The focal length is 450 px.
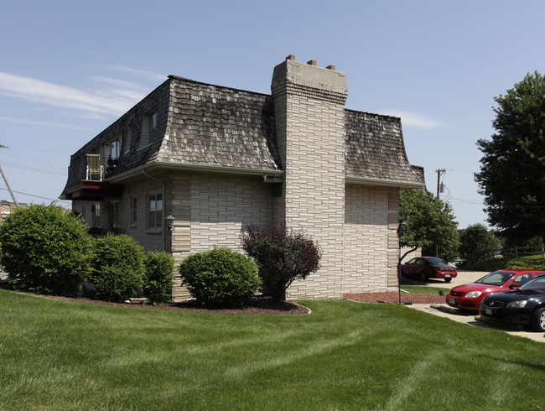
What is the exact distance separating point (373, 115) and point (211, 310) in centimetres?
1030

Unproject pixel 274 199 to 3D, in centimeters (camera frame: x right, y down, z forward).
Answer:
(7, -21, 1486)

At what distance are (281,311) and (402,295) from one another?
689cm

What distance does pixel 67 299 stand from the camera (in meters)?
10.6

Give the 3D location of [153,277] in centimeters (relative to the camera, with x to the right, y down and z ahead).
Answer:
(-318, 191, 1196)

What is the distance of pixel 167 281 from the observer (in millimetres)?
12016

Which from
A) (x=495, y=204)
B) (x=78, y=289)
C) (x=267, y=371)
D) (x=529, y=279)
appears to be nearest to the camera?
(x=267, y=371)

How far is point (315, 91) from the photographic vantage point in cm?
1480

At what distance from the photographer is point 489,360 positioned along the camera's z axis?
7.90 m

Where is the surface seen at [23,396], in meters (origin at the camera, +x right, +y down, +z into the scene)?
(-2.68, 2.05, 4.84)

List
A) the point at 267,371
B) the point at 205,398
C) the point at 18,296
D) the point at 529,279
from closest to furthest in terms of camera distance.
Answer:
the point at 205,398, the point at 267,371, the point at 18,296, the point at 529,279

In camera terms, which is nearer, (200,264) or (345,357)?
(345,357)

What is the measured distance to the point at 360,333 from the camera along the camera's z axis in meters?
9.54

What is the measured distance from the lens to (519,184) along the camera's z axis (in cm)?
3397

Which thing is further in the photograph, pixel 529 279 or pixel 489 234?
pixel 489 234

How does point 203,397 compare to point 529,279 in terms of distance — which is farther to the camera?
point 529,279

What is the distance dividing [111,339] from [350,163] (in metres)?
11.1

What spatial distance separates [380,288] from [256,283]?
705 centimetres

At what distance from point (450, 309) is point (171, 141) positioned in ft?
32.9

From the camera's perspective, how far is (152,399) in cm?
511

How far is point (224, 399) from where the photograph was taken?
526 centimetres

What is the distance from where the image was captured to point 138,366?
6113 mm

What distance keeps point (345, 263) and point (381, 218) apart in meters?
2.49
